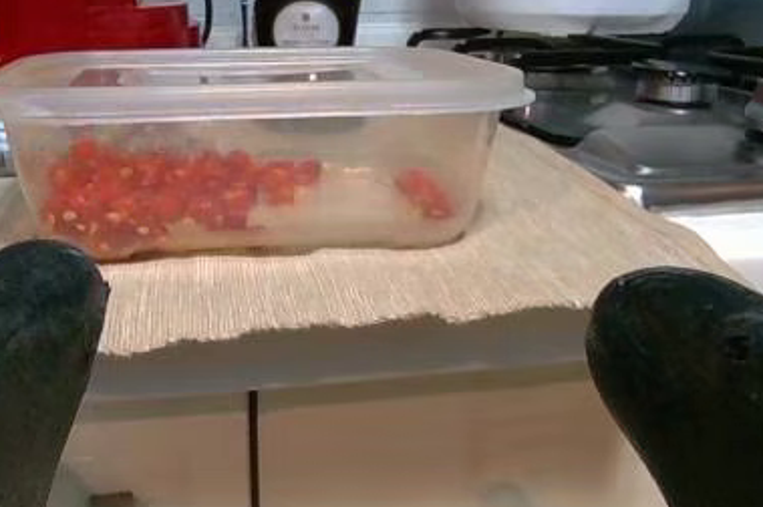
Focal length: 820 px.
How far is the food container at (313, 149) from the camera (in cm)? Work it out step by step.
Physical span ≈ 15.6 cm
Endpoints: (15, 158), (489, 144)
Span in the image = sqrt((489 - 15)^2 + (158 - 144)^2) = 474 px
Depth = focal length * physical span / span in the image = 820 * 15.6 / 474 = 27.0 cm
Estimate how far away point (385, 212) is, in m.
0.28
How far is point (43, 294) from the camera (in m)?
0.08
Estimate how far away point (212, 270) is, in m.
0.27
